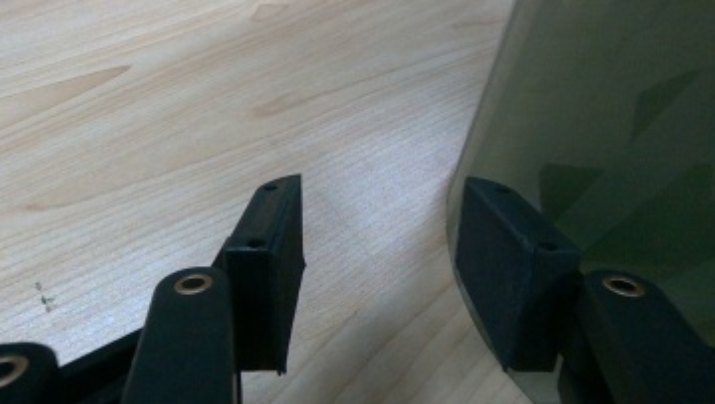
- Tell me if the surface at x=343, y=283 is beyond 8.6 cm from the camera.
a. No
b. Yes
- b.
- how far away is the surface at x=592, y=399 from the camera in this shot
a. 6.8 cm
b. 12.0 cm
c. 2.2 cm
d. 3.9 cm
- a.
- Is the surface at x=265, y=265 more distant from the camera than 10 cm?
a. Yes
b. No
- b.
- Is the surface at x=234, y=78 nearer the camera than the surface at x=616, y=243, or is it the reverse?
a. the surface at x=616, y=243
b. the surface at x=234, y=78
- a.
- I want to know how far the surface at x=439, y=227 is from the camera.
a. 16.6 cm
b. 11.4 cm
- a.
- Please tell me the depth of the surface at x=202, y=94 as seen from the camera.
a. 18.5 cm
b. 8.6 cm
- a.
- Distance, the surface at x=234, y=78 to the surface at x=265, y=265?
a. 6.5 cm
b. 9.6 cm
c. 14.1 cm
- c.
